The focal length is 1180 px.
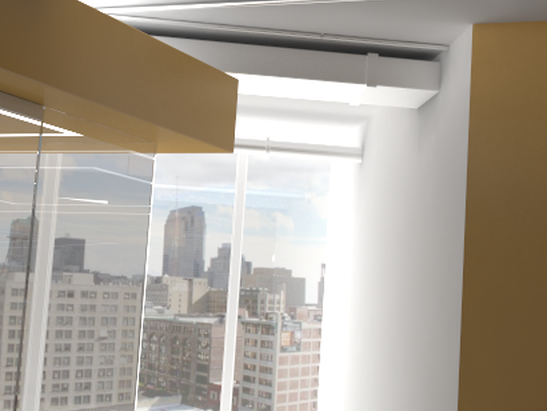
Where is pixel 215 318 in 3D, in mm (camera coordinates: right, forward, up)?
(-870, 18055, -1698)

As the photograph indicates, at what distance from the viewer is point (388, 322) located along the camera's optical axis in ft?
43.7

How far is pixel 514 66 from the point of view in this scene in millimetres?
10298

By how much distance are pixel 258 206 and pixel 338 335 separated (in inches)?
103

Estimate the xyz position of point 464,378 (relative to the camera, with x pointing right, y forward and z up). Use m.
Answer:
(1.64, 10.16, -1.48)

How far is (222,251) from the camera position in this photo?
18173mm

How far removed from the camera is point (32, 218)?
9077 mm

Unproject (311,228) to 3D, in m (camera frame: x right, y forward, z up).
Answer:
(0.59, 18.35, -0.36)

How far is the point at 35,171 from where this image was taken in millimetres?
9085

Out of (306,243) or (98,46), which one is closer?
(98,46)

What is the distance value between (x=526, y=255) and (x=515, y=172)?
2.38 ft

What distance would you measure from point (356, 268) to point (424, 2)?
6.29 m

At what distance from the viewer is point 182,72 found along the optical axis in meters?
10.1

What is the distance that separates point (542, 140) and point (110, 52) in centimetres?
377

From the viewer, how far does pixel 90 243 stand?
9.76m

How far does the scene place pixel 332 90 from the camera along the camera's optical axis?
39.1 feet

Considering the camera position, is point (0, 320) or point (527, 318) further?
point (527, 318)

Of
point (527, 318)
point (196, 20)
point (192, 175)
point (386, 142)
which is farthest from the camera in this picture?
point (192, 175)

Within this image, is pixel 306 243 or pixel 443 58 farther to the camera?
pixel 306 243

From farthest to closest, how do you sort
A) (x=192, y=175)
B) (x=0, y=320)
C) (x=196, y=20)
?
(x=192, y=175) → (x=196, y=20) → (x=0, y=320)

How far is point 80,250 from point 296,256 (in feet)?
29.0

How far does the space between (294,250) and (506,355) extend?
843 centimetres

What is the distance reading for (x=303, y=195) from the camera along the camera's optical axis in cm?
1838
